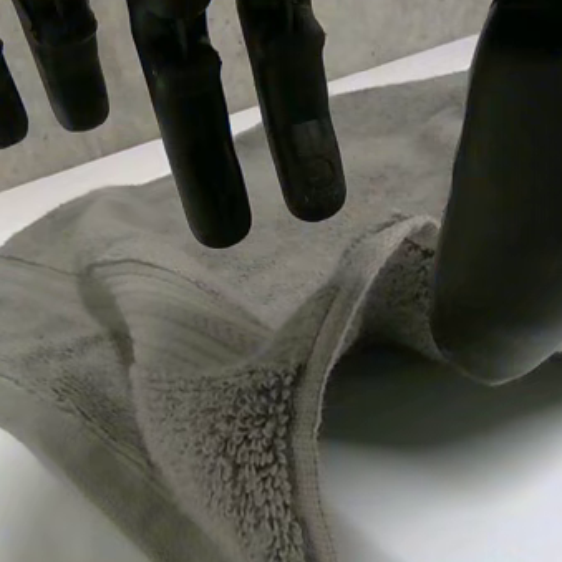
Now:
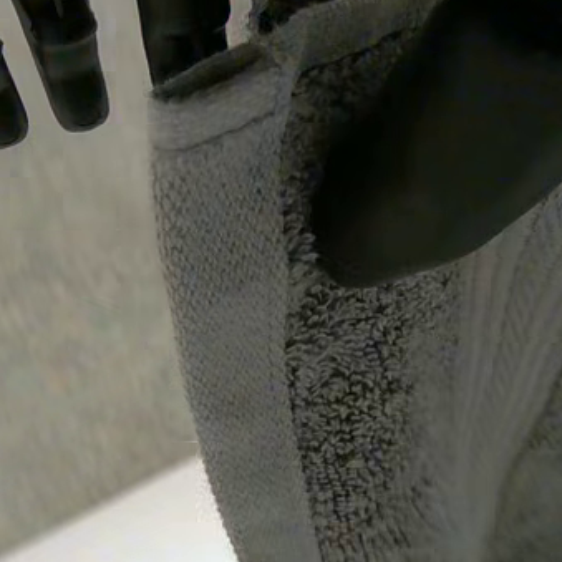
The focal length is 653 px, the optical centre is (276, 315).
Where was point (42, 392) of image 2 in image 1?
out of view
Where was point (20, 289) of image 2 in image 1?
out of view
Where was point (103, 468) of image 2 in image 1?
out of view
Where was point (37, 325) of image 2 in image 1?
out of view
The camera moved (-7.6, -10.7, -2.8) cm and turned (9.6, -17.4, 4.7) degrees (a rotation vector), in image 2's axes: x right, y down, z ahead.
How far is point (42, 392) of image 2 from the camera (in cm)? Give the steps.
Match in image 1: out of view, so can't triangulate
Depth by eye ≈ 68.0 cm
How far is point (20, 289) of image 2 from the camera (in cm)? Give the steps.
Match in image 1: out of view, so can't triangulate
Depth by eye ≈ 66.1 cm
